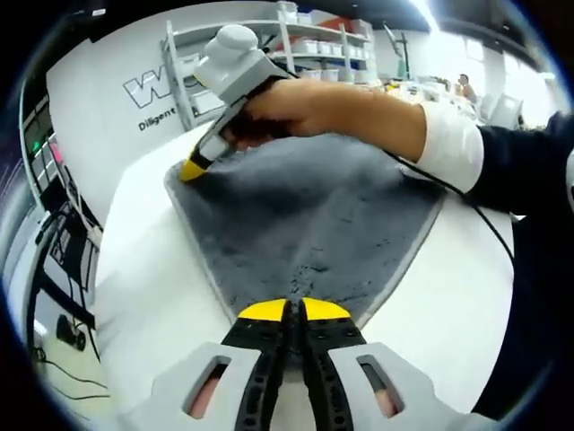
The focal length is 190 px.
If I drew a straight line from the towel at (305, 215) to the table at (143, 296), how long would it be? In inches, please.
Answer:
7.5 inches
The table at (143, 296) is how far from the camera? In inches, please.
Answer:
5.5 inches
Length of the straight line joining the point at (135, 283) and the point at (324, 94)? In inches, please.
Answer:
11.1 inches
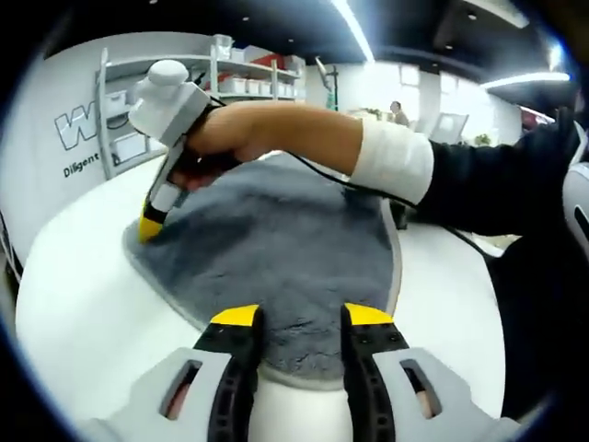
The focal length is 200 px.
If I drew a straight line from the grey towel at (276, 249) to the point at (159, 319), how long would it be? In inches, please.
Answer:
4.6 inches
The point at (401, 78) is how far from the camera? In inches, please.
Answer:
149.6 inches
Length of the straight line joining the point at (401, 78) and the point at (292, 249)? In inches, please.
Answer:
241.2 inches
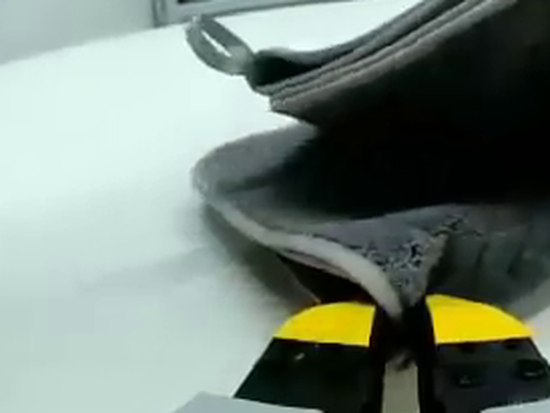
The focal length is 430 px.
If I drew a straight line from the grey towel at (446, 131) to the point at (67, 305), how long would it be? In inches, please.
Answer:
7.7 inches
The grey towel at (446, 131) is how far from the camera? In inches, please.
Answer:
7.3 inches
Length of the straight line joining the point at (95, 297) and the point at (247, 31)? In inches, please.
Answer:
27.0 inches
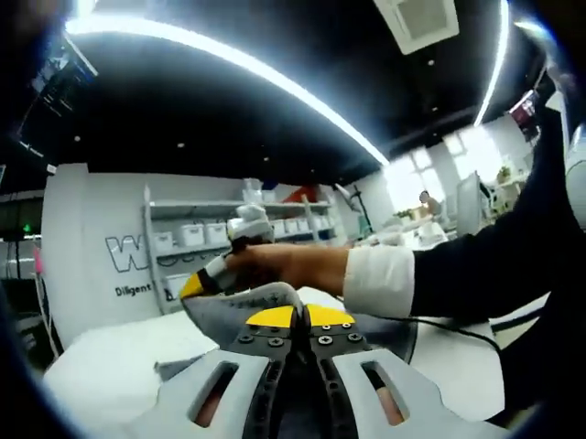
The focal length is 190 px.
If I drew a straight line from the point at (368, 157) to the point at (172, 281), how long would it be? In inches, please.
Answer:
200.8 inches
The point at (404, 310) is how far from the camera? In inches, please.
Answer:
7.4 inches
Length of the straight line joining the point at (218, 189) and the point at (404, 310)? In inches, please.
Answer:
141.6 inches
